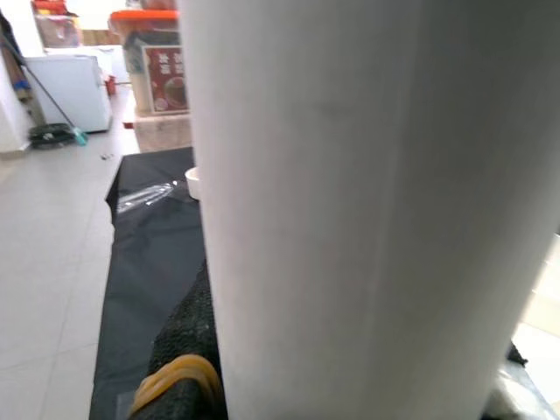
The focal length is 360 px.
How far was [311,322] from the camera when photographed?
5.4cm

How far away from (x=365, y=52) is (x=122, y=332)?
32.5 centimetres

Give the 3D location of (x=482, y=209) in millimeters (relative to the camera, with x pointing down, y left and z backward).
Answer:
(0, -26, -45)

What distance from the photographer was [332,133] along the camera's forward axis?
0.141ft

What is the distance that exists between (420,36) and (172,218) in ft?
1.56

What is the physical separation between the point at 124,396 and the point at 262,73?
277mm

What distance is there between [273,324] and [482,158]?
0.124 ft

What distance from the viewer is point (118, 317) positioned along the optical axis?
31.9 centimetres

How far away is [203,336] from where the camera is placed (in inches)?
2.67

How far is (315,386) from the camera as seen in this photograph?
5.9 cm

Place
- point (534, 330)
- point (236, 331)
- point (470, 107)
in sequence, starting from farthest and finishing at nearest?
point (534, 330), point (236, 331), point (470, 107)

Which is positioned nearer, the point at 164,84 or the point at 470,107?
the point at 470,107

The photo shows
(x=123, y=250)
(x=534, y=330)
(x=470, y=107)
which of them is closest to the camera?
(x=470, y=107)

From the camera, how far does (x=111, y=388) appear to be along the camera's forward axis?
0.837 feet

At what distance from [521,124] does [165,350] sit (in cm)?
6.7

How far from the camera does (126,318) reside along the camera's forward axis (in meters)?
0.32

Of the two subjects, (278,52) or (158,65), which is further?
(158,65)

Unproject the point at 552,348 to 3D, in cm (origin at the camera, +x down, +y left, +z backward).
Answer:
(11.1, -21.5, -27.6)

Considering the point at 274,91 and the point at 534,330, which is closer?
the point at 274,91

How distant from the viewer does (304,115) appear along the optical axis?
0.142ft

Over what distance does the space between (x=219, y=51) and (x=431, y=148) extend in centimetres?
3.0

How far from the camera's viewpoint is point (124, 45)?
0.98 metres

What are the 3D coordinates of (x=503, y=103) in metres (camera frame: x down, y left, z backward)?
(-0.012, -0.026, -0.040)
